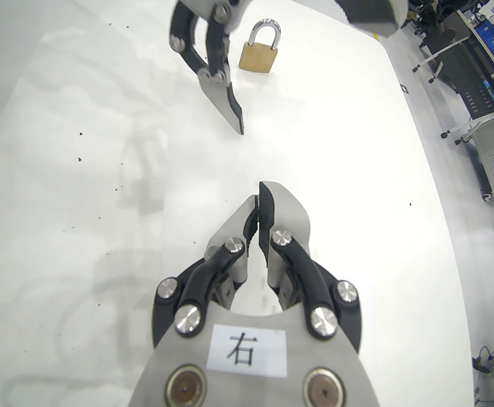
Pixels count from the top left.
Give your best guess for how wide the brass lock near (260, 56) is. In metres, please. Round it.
About 0.04 metres.
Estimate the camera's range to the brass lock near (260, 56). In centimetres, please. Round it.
About 24 centimetres.
